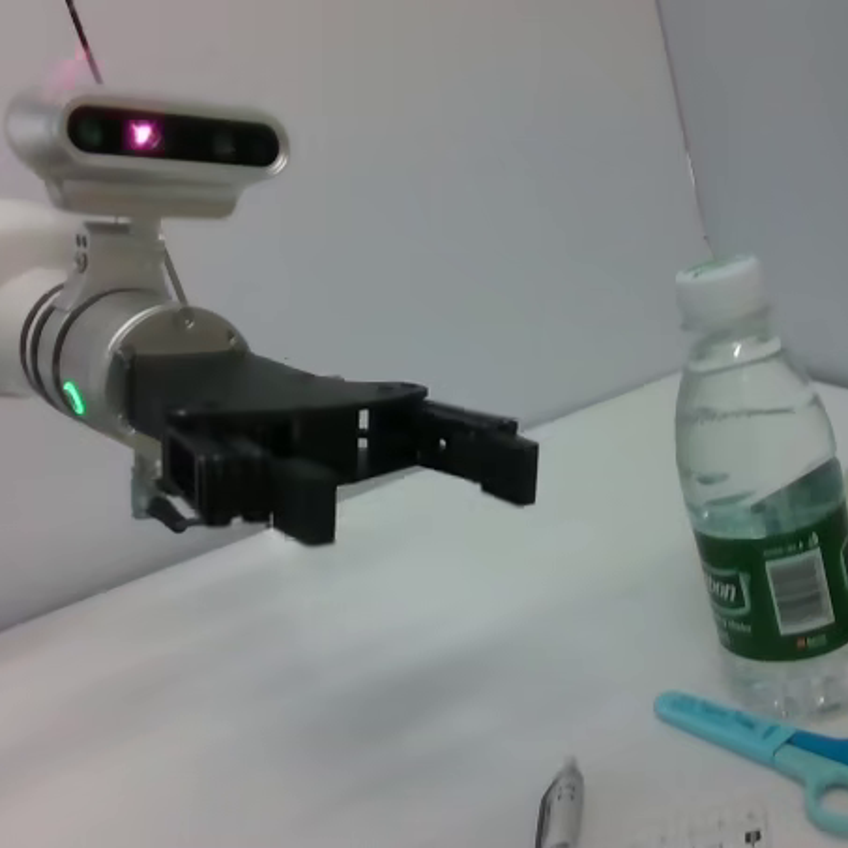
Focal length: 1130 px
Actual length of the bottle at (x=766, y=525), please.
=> About 0.175 meters.
